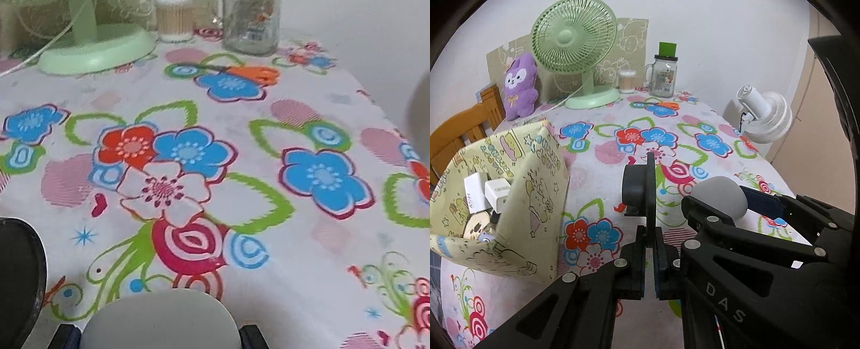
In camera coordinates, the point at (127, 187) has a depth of 26 cm.
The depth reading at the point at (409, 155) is 32 cm.
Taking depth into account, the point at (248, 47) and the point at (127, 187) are 30 cm apart.
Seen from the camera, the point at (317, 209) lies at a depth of 25 cm.
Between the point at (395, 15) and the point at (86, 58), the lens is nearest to the point at (86, 58).
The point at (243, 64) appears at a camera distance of 45 cm.
